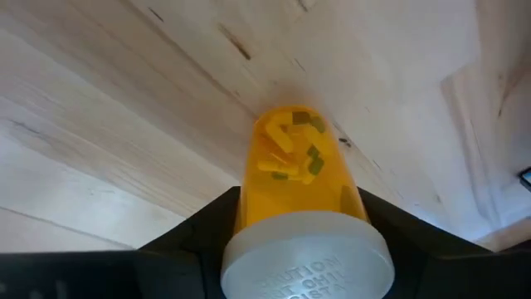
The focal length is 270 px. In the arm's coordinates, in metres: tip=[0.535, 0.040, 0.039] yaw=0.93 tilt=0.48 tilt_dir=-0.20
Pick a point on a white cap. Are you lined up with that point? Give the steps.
White cap: at (305, 253)
Where the gripper would land: (272, 139)
Offset right in the image ≈ -0.009 m, after correcting for the viewing angle (in raw pixels, the point is right of the landing spot)
Offset up in the image ≈ 0.031 m, after correcting for the viewing angle (in raw pixels, the point is below the landing spot)
Image right, in the arm's axes = (cos(yaw), sin(yaw)) = (cos(0.93), sin(0.93)) = (0.598, 0.802)
Image up, in the arm's axes = (-sin(yaw), cos(yaw)) = (-0.802, 0.598)
Move = offset right * image right + offset up * image up = -0.009 * (0.598, 0.802) + 0.031 * (-0.802, 0.598) = (-0.030, 0.011) m
Goal = tip + move = (0.535, 0.040) + (-0.030, 0.011) = (0.505, 0.051) m
Distance to move = sqrt((-0.030)^2 + 0.011^2) = 0.032 m
Lined up (within 0.02 m)? 0.032 >= 0.02, so no
